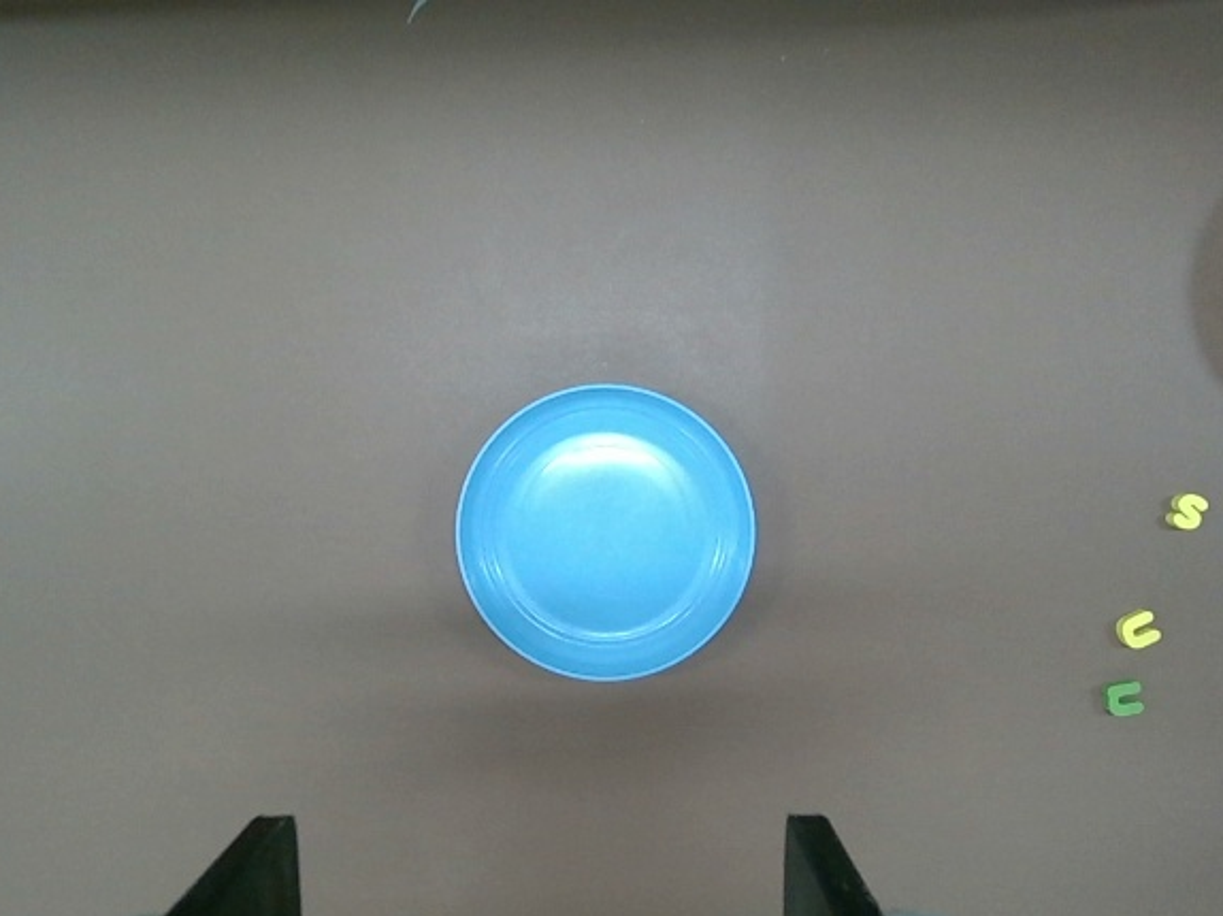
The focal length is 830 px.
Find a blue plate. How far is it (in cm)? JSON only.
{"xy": [606, 535], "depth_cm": 56.6}
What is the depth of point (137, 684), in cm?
58.2
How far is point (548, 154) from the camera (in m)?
0.547
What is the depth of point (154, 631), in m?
0.578
